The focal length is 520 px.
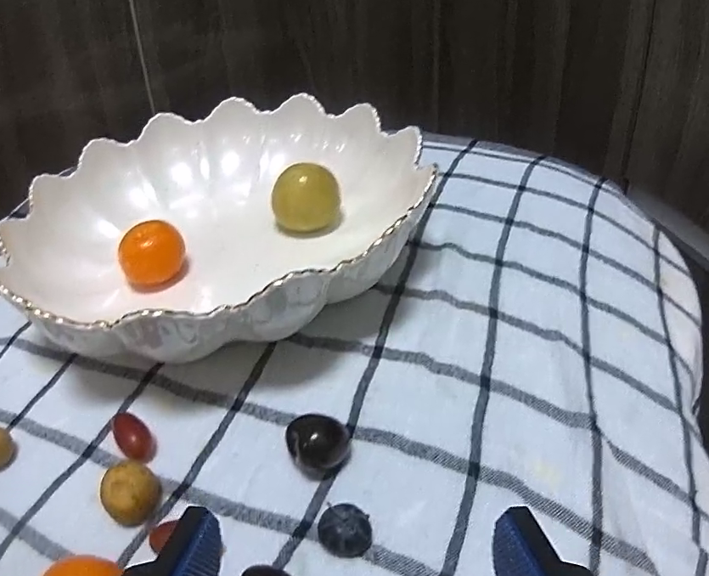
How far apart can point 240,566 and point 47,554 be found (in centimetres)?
9.3

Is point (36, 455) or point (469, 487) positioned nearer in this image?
point (469, 487)

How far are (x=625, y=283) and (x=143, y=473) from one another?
0.963ft

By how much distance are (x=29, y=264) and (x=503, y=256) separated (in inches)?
12.04

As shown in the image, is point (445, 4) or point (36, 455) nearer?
point (36, 455)

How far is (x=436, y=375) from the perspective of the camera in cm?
25.5

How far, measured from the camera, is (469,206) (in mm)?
386

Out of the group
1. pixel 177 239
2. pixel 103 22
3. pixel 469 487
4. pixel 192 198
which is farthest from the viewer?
pixel 103 22

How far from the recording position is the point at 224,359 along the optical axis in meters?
0.28

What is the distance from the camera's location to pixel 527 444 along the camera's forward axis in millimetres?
215

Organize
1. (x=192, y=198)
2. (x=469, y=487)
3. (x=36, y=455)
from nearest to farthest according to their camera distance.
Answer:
(x=469, y=487) < (x=36, y=455) < (x=192, y=198)

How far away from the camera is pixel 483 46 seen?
0.67 m

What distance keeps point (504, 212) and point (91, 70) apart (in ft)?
1.73

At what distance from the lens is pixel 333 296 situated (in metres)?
0.26

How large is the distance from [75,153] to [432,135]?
1.503ft

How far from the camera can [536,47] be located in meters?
0.58

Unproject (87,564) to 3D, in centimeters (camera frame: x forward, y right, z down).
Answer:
(15.0, -9.6, 9.4)

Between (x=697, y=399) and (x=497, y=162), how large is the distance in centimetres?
26.5

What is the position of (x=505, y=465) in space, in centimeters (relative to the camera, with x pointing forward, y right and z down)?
(20.8, 6.5, 7.4)

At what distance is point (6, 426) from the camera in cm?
24.1

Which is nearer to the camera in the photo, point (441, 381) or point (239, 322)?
point (239, 322)

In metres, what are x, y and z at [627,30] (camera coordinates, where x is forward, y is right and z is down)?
(0.449, 0.278, -0.282)

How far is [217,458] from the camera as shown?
0.736 feet
